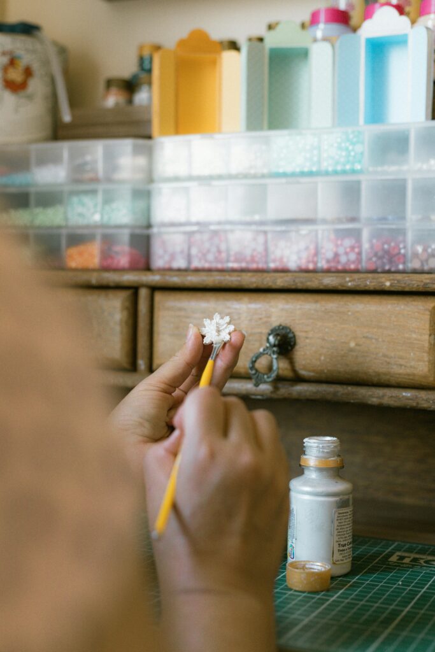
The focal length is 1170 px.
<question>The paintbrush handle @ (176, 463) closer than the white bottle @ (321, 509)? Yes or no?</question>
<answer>Yes</answer>
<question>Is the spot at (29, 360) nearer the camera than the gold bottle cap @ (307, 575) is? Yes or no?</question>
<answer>Yes</answer>
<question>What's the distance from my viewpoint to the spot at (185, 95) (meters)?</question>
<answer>1.124 meters</answer>
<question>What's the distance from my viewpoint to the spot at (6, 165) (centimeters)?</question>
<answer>120.6 centimeters</answer>
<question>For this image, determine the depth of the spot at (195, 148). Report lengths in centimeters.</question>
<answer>108.5 centimeters</answer>
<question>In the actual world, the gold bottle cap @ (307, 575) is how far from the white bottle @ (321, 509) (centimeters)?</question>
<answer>5.2 centimeters</answer>
